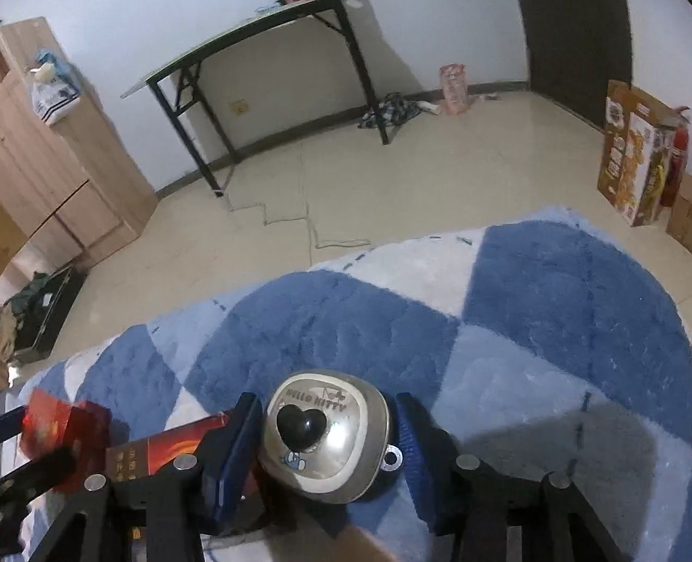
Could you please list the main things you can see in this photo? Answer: I can see gripper jaws, a small silvery case, red boxes, a blue and white checked cover, a table, a wooden cabinet, and some cardboard boxes.
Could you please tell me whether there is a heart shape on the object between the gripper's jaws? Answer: Yes, a black heart.
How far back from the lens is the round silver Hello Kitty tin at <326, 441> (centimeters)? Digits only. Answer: 11
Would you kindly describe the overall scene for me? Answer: A gripper is positioned around a small rounded object above a soft, patterned surface, with red packages lying nearby. Beyond it is a room with a pale floor and white walls, where a dark-legged table stands against the wall. Furniture and cartons are at the sides, and a few loose items lie on the floor.
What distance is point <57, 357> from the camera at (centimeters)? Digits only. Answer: 108
